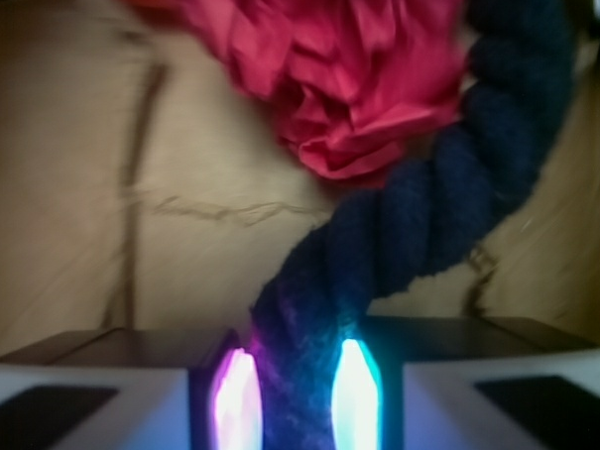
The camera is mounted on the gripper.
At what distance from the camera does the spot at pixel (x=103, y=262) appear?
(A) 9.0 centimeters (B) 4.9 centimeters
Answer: A
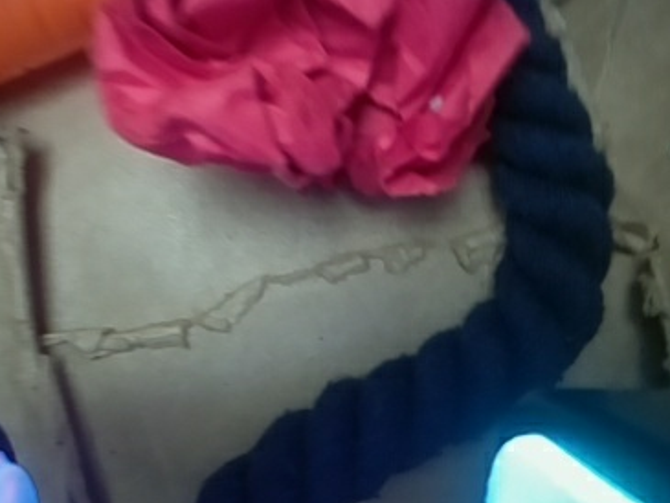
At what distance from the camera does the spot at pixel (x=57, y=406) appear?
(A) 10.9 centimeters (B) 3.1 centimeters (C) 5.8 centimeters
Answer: A
